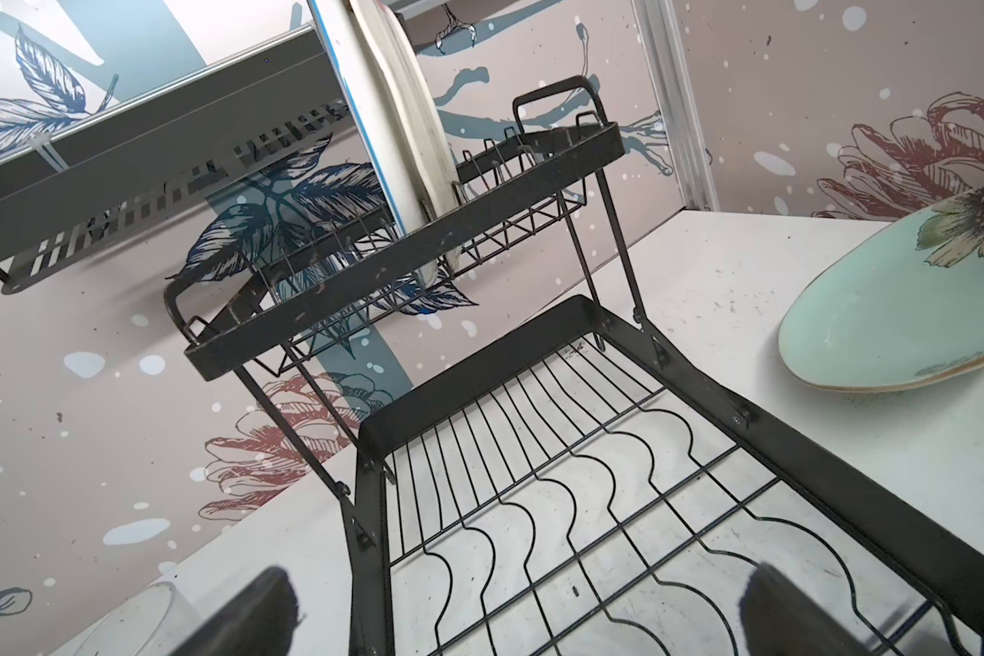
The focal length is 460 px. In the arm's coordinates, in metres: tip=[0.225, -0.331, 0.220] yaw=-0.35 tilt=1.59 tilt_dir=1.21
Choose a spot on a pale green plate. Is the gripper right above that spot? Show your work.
Pale green plate: at (923, 305)
Spot straight below the gripper: below the image
Error right in the image ~ 0.260 m
Error up in the image ~ 0.235 m
Image right, in the arm's axes = (cos(yaw), sin(yaw)) = (cos(-0.35), sin(-0.35)) = (0.939, -0.343)
Image up, in the arm's axes = (-sin(yaw), cos(yaw)) = (0.343, 0.939)
Move = error right * image right + error up * image up = 0.260 * (0.939, -0.343) + 0.235 * (0.343, 0.939) = (0.325, 0.131) m
Target = tip + move = (0.225, -0.331) + (0.325, 0.131) = (0.550, -0.200) m
Distance to move = sqrt(0.325**2 + 0.131**2) = 0.350 m
Lined up (within 0.02 m)? 0.350 >= 0.02, so no
